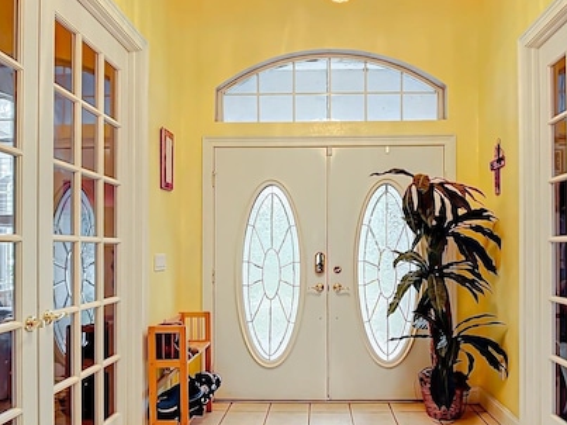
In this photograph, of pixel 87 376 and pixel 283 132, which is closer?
pixel 87 376

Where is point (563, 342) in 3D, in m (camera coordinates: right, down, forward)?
(1.44, 0.67, 2.55)

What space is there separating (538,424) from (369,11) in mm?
2968

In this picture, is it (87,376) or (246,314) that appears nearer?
(87,376)

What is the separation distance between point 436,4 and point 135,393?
3.31 meters

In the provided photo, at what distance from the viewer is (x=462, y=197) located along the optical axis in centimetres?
311

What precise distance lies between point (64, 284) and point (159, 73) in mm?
1644

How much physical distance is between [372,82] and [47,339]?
284cm

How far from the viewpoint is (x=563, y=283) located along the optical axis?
2.55 m

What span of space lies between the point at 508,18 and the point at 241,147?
6.40 feet

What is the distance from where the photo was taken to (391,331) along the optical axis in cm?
369

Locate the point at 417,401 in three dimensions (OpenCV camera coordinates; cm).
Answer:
(97, 138, 362)

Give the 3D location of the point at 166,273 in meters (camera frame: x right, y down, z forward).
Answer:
(-0.77, 0.41, 3.42)

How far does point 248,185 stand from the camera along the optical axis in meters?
3.82

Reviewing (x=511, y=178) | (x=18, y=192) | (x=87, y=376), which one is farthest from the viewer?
(x=511, y=178)

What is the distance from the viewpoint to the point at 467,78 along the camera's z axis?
3.76m

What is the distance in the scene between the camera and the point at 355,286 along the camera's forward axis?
3724 mm

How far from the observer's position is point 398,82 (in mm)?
3883

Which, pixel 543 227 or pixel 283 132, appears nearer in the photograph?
pixel 543 227

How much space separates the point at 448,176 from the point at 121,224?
2270 mm

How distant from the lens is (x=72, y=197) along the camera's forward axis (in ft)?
7.77

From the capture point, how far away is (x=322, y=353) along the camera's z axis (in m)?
3.71

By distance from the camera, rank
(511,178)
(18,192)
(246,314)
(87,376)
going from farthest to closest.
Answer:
(246,314) > (511,178) > (87,376) > (18,192)
